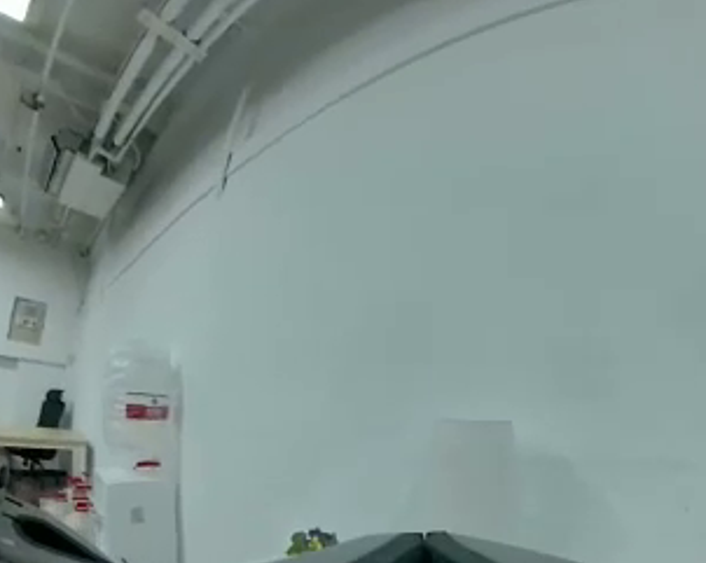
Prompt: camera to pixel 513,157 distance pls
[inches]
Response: Its depth is about 27.3 inches.

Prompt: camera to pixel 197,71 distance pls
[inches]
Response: Its depth is about 123.1 inches.

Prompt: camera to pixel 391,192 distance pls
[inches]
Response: Its depth is about 35.6 inches.

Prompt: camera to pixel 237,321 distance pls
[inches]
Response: Its depth is about 48.5 inches.

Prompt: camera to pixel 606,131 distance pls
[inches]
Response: Its depth is about 22.4 inches.

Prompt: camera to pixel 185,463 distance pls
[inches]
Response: Its depth is about 49.3 inches.

